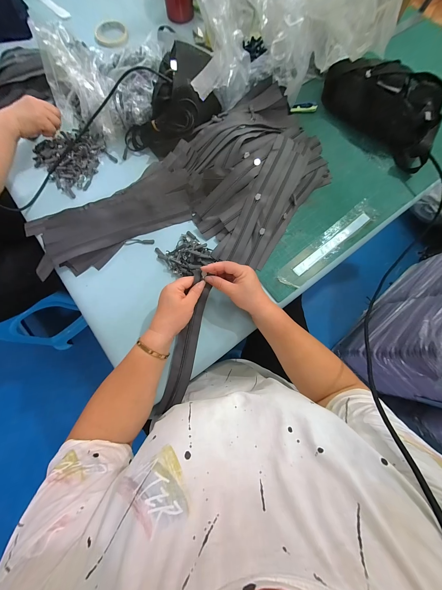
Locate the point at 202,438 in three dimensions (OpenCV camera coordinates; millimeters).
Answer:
(-20, 162, 234)

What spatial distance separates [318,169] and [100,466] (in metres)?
0.654

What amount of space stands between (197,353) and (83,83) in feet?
2.003

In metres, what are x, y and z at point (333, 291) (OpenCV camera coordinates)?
(0.638, -0.022, 1.180)

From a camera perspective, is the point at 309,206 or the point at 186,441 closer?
the point at 186,441

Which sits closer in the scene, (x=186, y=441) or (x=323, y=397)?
(x=186, y=441)

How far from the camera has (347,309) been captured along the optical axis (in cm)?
116.7

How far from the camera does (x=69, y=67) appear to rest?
0.425 meters

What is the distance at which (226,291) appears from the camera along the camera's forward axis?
14.56 inches

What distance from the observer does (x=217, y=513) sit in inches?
7.11

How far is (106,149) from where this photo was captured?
0.507 metres

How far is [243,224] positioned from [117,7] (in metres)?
0.807

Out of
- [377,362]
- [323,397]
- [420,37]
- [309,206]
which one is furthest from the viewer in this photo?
[377,362]

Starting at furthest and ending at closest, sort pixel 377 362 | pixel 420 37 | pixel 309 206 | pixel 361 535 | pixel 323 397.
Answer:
pixel 377 362 → pixel 420 37 → pixel 309 206 → pixel 323 397 → pixel 361 535

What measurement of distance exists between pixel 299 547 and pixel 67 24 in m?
1.194

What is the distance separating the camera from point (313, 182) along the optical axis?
467 mm

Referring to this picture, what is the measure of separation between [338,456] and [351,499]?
32 millimetres

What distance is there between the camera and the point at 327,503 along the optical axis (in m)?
0.175

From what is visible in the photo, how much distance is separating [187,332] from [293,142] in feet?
1.494

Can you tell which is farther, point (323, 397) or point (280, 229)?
point (280, 229)

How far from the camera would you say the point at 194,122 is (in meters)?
0.474

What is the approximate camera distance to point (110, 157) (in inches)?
19.77

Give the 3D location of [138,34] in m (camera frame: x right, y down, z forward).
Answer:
(-0.236, -0.747, 0.596)
